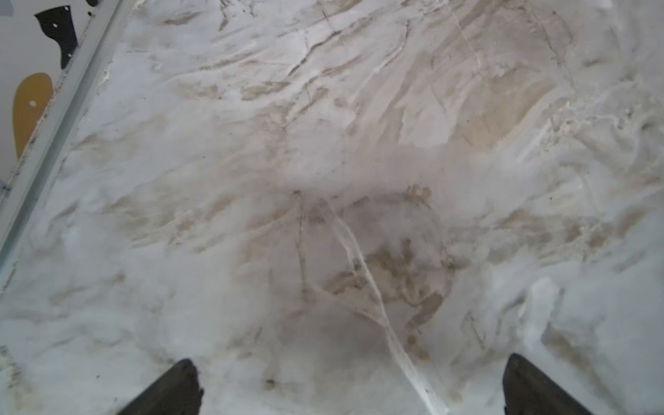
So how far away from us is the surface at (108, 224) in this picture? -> ~161 millimetres
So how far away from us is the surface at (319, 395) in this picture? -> ~136 millimetres
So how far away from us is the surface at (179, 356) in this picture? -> ~146 millimetres
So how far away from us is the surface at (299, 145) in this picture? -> ~157 millimetres
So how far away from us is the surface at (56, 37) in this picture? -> ~221 millimetres
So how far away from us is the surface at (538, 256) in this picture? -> ~132 millimetres
